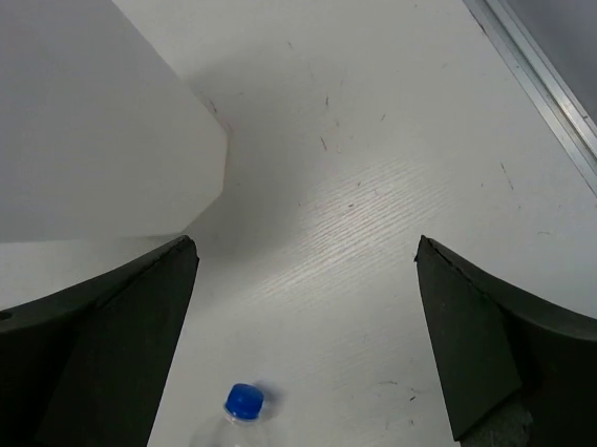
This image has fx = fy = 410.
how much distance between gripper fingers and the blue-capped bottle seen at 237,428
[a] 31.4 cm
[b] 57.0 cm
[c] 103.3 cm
a
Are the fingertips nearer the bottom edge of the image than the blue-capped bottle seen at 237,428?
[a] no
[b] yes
a
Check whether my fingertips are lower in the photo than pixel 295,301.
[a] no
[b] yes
a
